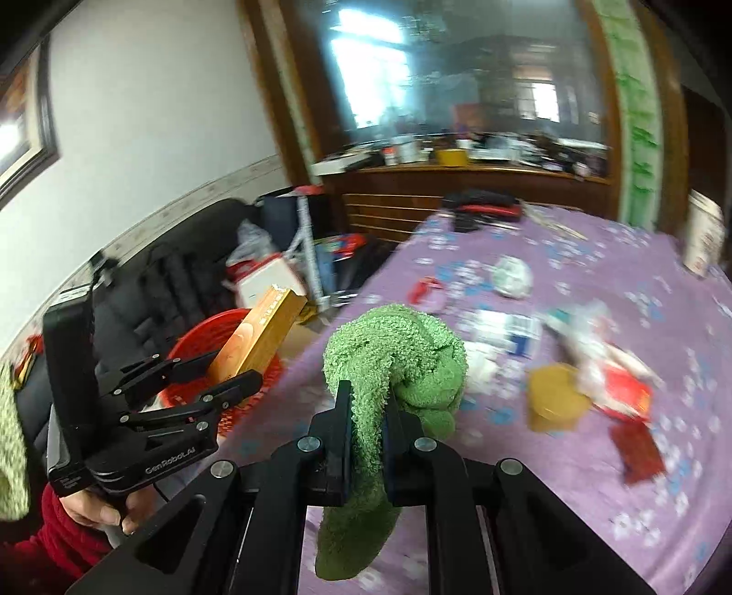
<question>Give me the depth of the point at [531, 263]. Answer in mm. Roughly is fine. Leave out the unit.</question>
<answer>428</answer>
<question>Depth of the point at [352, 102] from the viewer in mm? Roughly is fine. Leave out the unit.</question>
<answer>1057</answer>
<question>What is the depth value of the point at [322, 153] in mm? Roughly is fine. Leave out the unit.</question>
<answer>1164</answer>
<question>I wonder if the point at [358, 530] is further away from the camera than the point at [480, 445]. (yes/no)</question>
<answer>no</answer>
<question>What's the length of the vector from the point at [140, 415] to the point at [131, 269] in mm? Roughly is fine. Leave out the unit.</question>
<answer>1163</answer>
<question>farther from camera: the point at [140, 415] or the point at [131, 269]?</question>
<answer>point at [131, 269]</answer>
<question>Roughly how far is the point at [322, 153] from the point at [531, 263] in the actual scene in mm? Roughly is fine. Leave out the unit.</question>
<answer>1111</answer>
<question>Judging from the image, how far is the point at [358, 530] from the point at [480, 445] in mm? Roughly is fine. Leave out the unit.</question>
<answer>184</answer>
